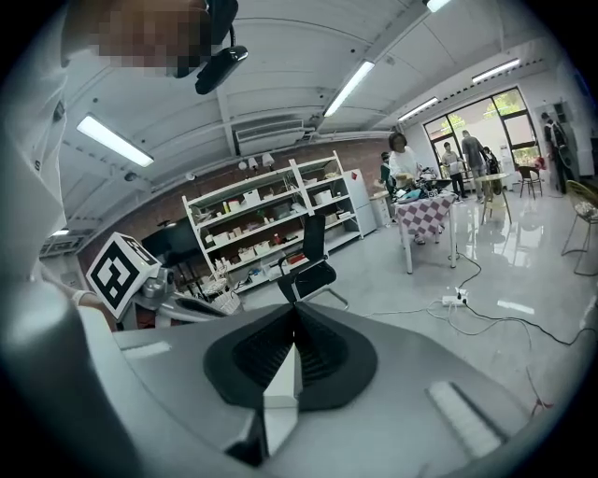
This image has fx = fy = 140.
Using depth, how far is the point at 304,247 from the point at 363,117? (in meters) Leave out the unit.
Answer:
3.828
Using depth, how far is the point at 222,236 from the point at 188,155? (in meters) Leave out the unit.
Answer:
1.789
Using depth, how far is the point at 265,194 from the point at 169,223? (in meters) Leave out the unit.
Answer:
2.006
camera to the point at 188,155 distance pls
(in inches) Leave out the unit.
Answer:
83.3
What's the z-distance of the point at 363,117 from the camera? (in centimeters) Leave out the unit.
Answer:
283.8
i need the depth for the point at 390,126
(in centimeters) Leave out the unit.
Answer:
356.5
